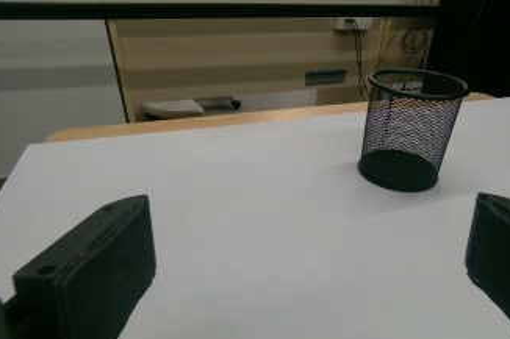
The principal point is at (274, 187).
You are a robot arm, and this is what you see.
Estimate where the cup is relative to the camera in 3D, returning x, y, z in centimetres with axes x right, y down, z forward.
(12.0, -7.7, 28.2)
